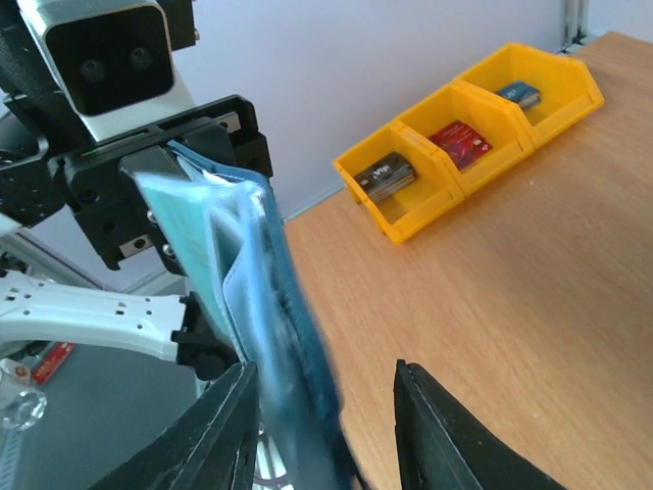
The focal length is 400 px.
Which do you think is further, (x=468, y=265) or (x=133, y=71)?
(x=468, y=265)

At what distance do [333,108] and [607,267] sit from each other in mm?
472

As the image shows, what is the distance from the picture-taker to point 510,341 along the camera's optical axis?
0.446 m

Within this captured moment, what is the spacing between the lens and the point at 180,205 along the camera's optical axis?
0.139m

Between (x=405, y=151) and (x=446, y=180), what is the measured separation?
10.7 centimetres

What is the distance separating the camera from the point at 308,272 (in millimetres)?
634

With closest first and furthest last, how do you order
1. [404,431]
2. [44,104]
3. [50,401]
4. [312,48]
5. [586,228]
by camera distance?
[404,431], [44,104], [586,228], [312,48], [50,401]

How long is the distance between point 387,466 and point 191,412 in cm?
42.1

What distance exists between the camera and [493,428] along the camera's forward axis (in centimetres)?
40.3

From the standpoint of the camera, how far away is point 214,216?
0.121 m

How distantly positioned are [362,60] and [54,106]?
20.81 inches

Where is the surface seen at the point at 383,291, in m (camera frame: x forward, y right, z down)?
(0.556, 0.082, 0.068)

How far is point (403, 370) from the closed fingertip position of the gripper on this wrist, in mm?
20

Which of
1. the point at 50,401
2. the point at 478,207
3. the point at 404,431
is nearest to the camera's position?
the point at 404,431

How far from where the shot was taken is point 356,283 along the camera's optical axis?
583 millimetres

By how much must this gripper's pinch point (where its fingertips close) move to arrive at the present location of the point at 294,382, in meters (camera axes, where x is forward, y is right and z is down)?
(0.003, -0.008, 0.001)

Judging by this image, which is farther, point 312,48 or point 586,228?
point 312,48

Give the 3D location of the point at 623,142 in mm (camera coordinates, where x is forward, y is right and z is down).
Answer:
(541, 410, -136)

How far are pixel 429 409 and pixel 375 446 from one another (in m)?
0.420

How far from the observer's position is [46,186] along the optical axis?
25.5cm

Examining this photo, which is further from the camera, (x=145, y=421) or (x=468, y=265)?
(x=145, y=421)

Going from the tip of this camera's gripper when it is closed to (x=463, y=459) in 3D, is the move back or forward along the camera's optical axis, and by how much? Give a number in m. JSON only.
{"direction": "back", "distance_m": 0.041}

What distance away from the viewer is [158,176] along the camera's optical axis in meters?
0.160

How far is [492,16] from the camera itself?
26.88 inches

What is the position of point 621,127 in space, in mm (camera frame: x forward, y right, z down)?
(558, 419, -162)

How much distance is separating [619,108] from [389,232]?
0.386m

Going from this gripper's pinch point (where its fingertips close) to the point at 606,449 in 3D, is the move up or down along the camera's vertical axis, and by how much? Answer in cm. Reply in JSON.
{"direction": "down", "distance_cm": 15.3}
